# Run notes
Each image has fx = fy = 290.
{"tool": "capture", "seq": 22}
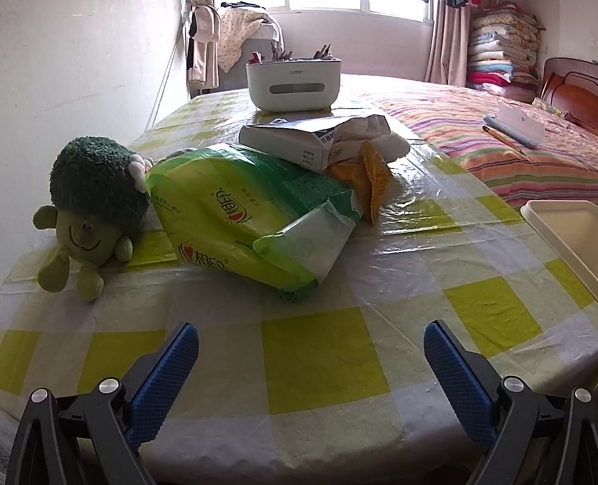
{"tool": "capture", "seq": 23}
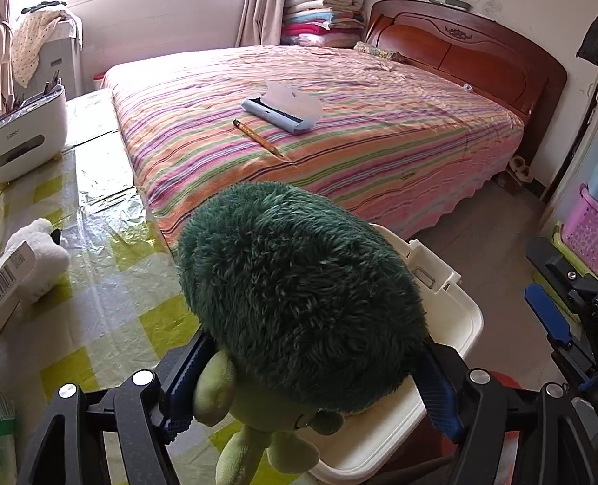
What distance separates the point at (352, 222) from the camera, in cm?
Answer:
~9.6 centimetres
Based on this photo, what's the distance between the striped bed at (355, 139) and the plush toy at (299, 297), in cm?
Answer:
~46.7 centimetres
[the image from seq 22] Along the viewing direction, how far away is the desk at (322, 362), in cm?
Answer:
~13.3 centimetres
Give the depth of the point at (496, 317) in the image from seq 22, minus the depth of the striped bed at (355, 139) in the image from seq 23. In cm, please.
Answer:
-34.5 centimetres
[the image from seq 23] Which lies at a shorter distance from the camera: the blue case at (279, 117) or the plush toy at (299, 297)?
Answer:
The plush toy
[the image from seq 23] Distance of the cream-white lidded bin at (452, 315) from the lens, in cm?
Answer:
~26.2 centimetres
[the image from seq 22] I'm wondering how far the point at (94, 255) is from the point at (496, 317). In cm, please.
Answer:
~28.5 centimetres
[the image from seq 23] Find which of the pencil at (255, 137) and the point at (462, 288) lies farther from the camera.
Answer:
The point at (462, 288)
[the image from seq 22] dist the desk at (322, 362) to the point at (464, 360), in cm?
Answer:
~7.5 centimetres
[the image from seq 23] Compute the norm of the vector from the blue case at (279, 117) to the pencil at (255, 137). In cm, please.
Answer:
~6.7 centimetres
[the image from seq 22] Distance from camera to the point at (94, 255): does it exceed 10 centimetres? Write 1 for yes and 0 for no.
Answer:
1
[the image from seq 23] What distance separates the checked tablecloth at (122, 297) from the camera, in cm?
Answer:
~21.5 centimetres
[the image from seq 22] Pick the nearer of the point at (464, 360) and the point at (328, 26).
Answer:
The point at (464, 360)
